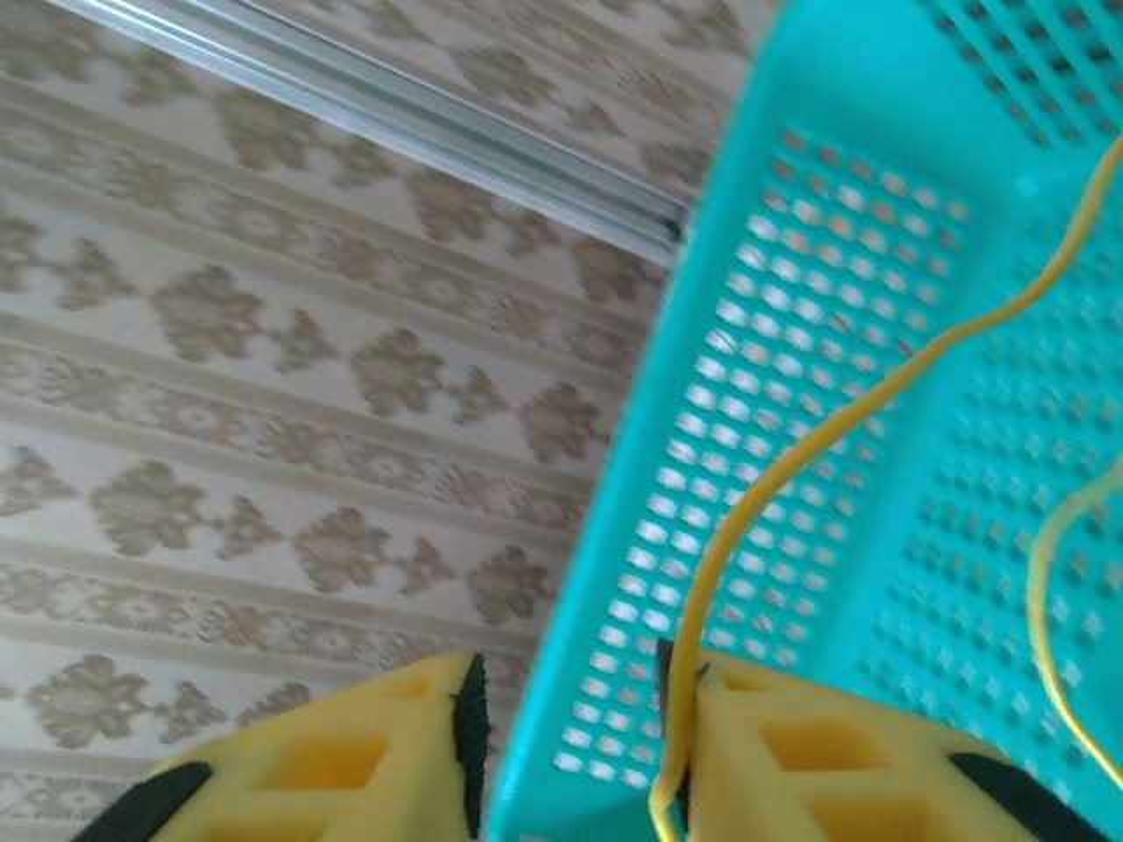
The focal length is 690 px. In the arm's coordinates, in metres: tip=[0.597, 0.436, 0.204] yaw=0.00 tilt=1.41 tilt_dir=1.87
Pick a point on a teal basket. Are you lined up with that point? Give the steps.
Teal basket: at (915, 144)
Where the gripper would land if lowered vertically: right of the picture
Offset right in the picture ≈ 0.052 m (as if seen from straight overhead; perspective puts the point's pixel left of the landing spot)
Offset up in the picture ≈ 0.195 m
Picture right, in the arm's axes = (cos(yaw), sin(yaw)) = (cos(0.00), sin(0.00)) = (1.000, 0.000)
Picture up, in the arm's axes = (-sin(yaw), cos(yaw)) = (0.000, 1.000)
Move = offset right * picture right + offset up * picture up = 0.052 * (1.000, 0.000) + 0.195 * (0.000, 1.000) = (0.052, 0.195) m
Target = tip + move = (0.597, 0.436) + (0.052, 0.195) = (0.649, 0.631) m
Length of the move = sqrt(0.052^2 + 0.195^2) = 0.202 m
Lined up (within 0.02 m)? 0.202 >= 0.02, so no
